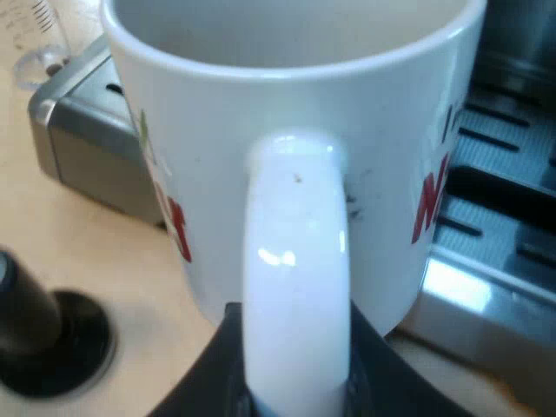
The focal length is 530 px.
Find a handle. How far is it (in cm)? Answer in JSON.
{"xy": [296, 252], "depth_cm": 8.0}
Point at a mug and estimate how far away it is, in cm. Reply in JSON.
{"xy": [296, 122], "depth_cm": 10.0}
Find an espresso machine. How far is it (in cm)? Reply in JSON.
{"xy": [483, 308], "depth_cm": 18.4}
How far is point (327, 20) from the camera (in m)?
0.16
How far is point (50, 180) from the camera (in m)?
0.29
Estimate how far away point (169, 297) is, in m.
0.24
